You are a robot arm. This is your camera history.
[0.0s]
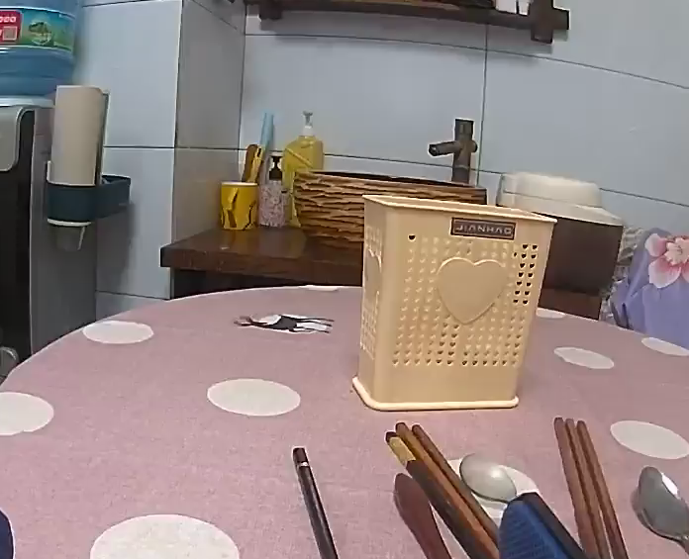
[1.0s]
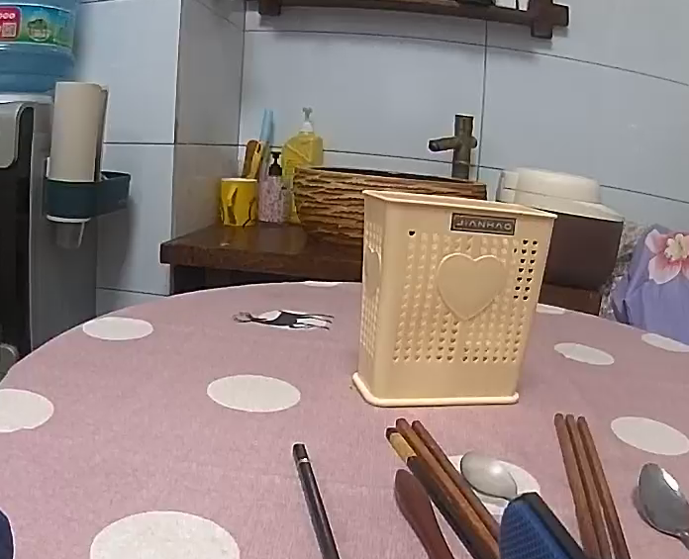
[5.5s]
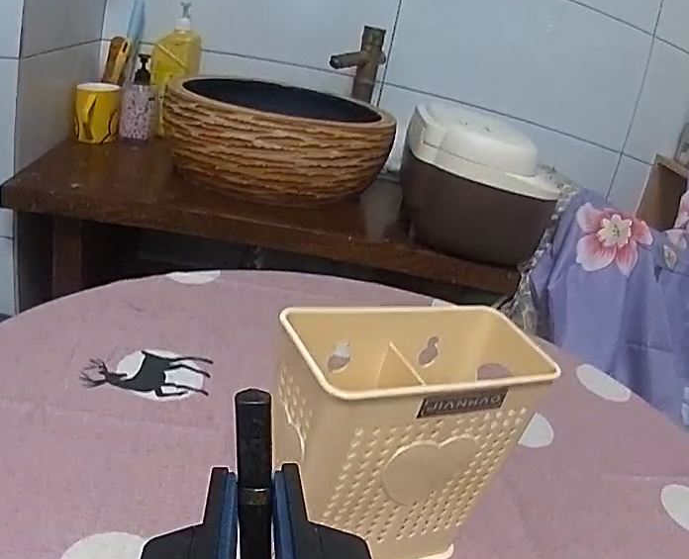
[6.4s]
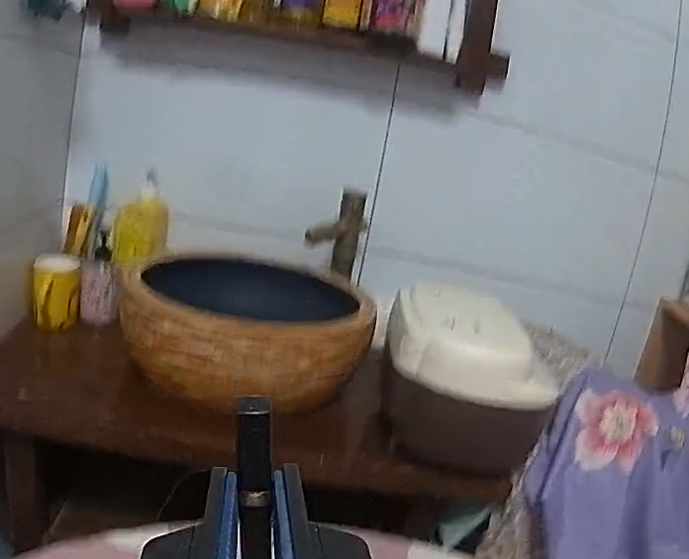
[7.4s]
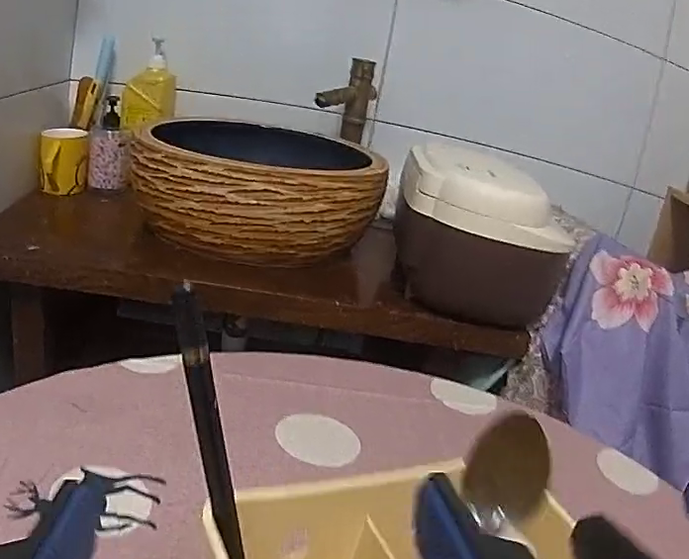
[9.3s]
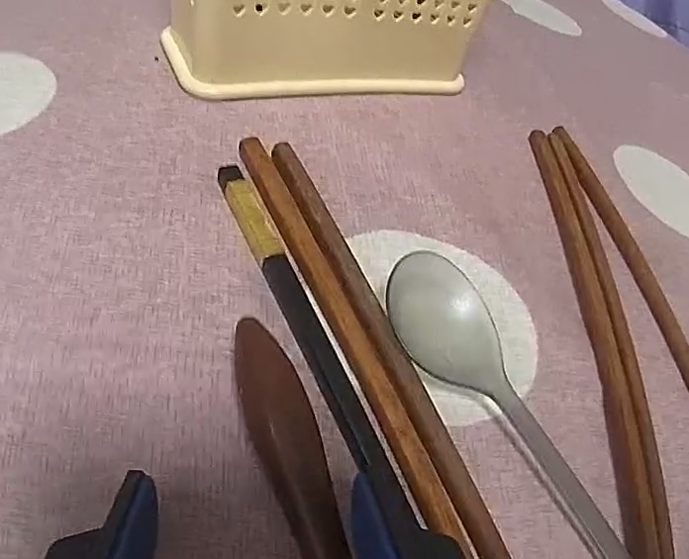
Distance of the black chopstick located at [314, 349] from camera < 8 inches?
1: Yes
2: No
1
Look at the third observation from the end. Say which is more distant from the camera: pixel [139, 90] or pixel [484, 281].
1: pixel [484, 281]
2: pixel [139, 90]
1
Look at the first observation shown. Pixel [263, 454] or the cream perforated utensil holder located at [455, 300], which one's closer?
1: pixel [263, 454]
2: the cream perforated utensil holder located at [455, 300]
1
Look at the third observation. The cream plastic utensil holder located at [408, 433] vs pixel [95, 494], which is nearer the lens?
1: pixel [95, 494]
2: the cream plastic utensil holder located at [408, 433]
2
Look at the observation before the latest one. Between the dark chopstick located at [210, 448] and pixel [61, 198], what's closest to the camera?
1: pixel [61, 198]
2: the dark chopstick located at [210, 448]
2
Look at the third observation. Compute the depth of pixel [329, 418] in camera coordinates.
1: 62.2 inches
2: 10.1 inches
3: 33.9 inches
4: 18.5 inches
2
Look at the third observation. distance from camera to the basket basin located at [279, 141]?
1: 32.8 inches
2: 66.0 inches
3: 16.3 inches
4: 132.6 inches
1
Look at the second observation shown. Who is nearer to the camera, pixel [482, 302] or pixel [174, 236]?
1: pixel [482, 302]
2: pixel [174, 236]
1
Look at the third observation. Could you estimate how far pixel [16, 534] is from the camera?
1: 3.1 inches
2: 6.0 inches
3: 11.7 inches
3
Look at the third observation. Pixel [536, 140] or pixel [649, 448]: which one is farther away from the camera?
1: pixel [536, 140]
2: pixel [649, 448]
1
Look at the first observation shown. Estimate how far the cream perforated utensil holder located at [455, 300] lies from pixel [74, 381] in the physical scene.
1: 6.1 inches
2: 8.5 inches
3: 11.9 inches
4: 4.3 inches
3
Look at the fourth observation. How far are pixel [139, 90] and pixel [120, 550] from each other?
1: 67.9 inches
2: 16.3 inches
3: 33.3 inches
3
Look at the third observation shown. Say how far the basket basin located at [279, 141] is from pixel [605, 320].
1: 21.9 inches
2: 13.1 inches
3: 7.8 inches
1
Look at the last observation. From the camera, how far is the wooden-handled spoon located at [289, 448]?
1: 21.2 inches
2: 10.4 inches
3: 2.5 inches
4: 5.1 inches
4
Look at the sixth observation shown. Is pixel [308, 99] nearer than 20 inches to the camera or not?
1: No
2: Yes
2
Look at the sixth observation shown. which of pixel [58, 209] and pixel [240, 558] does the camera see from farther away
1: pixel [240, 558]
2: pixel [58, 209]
2
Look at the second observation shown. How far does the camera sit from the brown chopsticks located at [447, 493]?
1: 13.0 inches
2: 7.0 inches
1
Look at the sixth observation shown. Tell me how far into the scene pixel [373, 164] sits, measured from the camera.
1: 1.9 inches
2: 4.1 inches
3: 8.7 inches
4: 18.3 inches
3
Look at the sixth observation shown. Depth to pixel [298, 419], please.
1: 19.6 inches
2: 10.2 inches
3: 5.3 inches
3
